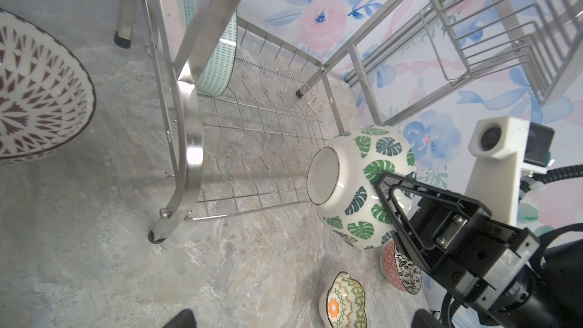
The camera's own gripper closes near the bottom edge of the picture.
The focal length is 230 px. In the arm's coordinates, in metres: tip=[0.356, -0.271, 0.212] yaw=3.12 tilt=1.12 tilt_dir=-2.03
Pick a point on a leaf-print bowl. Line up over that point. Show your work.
Leaf-print bowl: at (372, 151)
Spot straight below the gripper: (172, 321)
Error right in the picture ≈ 0.075 m
Error up in the picture ≈ 0.119 m
Picture right, in the arm's axes = (cos(yaw), sin(yaw)) = (cos(3.12), sin(3.12)) = (-1.000, 0.022)
Picture up, in the arm's axes = (-sin(yaw), cos(yaw)) = (-0.022, -1.000)
Move = error right × picture right + error up × picture up = 0.075 × (-1.000, 0.022) + 0.119 × (-0.022, -1.000) = (-0.078, -0.117) m
New position = tip + move = (0.356, -0.271) + (-0.078, -0.117) = (0.278, -0.388) m
Distance to move = √((-0.078)² + (-0.117)²) = 0.141 m
Already lined up (within 0.02 m)? 0.141 ≥ 0.02, so no
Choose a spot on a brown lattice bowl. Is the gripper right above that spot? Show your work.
Brown lattice bowl: at (42, 91)
Spot straight below the gripper: (172, 321)
Error right in the picture ≈ -0.152 m
Error up in the picture ≈ 0.167 m
Picture right, in the arm's axes = (cos(yaw), sin(yaw)) = (cos(3.12), sin(3.12)) = (-1.000, 0.022)
Picture up, in the arm's axes = (-sin(yaw), cos(yaw)) = (-0.022, -1.000)
Move = error right × picture right + error up × picture up = -0.152 × (-1.000, 0.022) + 0.167 × (-0.022, -1.000) = (0.148, -0.170) m
New position = tip + move = (0.356, -0.271) + (0.148, -0.170) = (0.504, -0.441) m
Distance to move = √(0.148² + (-0.170)²) = 0.225 m
Lined up (within 0.02 m)? 0.225 ≥ 0.02, so no
